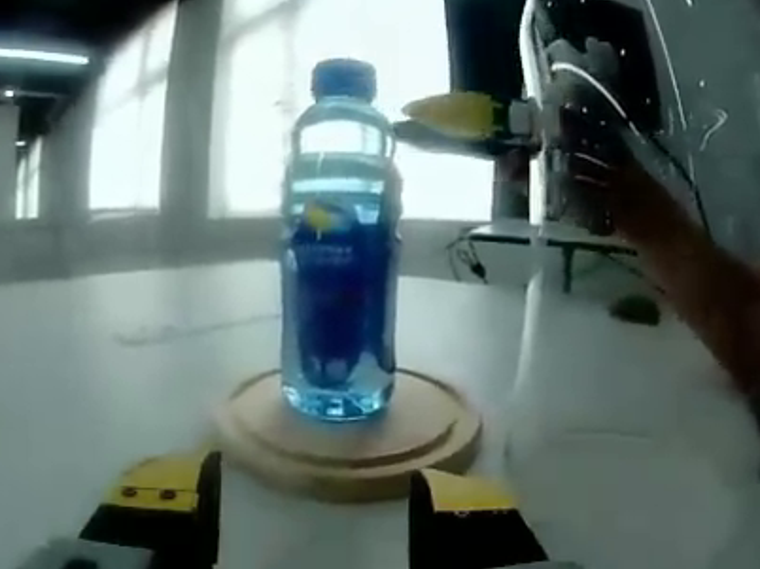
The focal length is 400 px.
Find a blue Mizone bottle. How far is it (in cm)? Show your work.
Pixel: (343, 178)
Opposite edges: (284, 240), (397, 240)
Size in pixels = 397 − 284 = 113 px
Real size ≈ 6.1 cm
Distance from the camera = focal length × real size ÷ size in pixels = 400 × 6.1 ÷ 113 = 21.6 cm
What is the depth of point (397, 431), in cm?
21.3
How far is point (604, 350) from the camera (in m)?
0.401
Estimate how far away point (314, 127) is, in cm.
20.1
